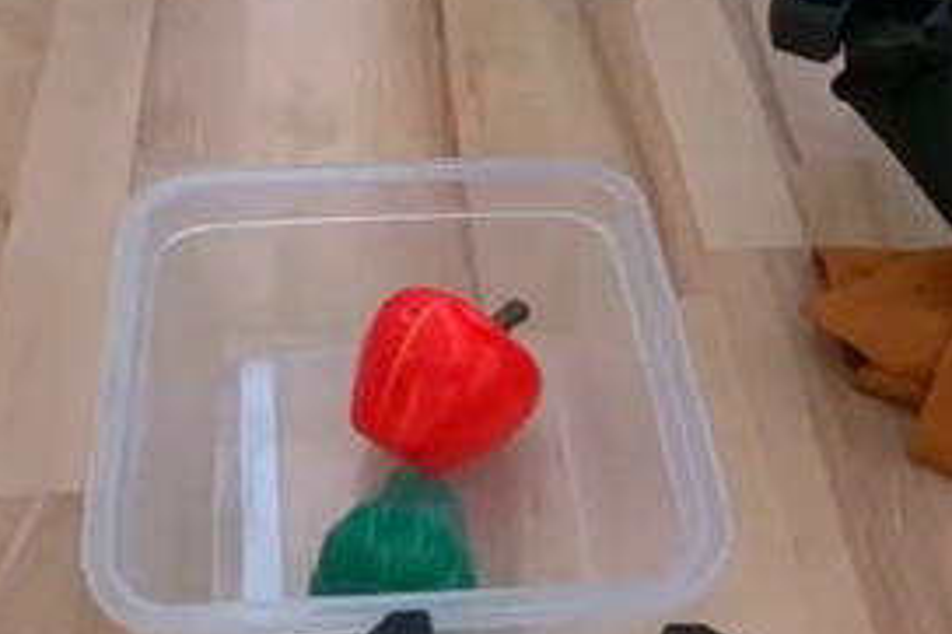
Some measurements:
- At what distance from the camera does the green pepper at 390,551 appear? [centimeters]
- 31.7 cm
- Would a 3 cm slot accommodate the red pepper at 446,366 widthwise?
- no
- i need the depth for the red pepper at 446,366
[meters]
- 0.353 m
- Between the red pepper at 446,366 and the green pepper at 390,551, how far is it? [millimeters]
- 68 mm
